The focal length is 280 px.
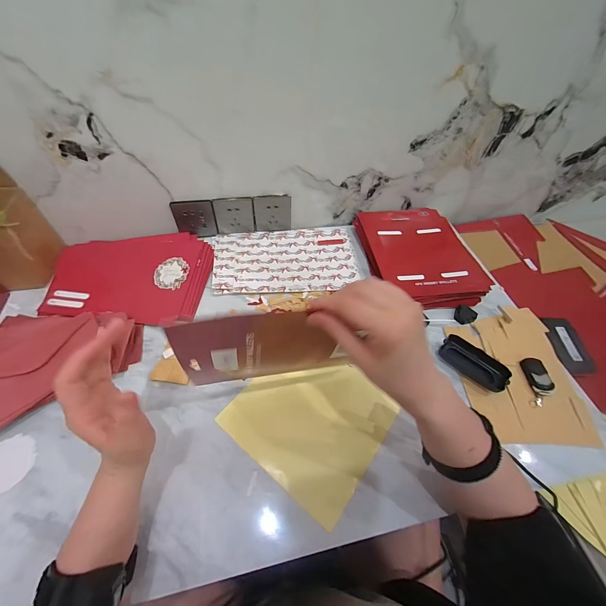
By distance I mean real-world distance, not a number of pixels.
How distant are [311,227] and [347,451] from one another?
0.495 m

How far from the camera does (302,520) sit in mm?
359

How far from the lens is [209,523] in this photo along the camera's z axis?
34.1cm

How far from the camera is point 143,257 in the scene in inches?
22.97

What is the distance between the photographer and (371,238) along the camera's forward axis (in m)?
0.622

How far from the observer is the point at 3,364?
1.338 ft

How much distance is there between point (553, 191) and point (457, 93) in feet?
1.568

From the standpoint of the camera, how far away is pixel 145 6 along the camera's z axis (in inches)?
14.00

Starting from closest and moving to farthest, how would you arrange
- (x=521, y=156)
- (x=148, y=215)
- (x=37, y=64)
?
(x=37, y=64), (x=148, y=215), (x=521, y=156)

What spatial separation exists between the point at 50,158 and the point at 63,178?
36mm

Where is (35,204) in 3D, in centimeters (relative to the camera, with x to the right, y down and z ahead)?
(-49.8, -18.3, 52.0)

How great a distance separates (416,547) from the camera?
45.7 centimetres

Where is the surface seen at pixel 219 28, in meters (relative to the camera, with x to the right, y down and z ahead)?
(-0.119, -0.393, 0.399)

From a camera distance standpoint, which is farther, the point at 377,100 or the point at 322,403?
the point at 377,100

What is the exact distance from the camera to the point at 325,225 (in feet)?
2.296

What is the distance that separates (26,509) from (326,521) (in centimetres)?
37.0

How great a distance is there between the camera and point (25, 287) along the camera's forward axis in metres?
0.534

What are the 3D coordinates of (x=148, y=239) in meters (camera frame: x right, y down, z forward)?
(-0.341, -0.140, 0.617)

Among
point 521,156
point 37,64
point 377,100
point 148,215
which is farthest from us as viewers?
point 521,156

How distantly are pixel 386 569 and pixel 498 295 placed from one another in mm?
537

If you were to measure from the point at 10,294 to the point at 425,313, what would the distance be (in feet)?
2.600

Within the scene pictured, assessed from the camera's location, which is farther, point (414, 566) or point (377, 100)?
point (377, 100)
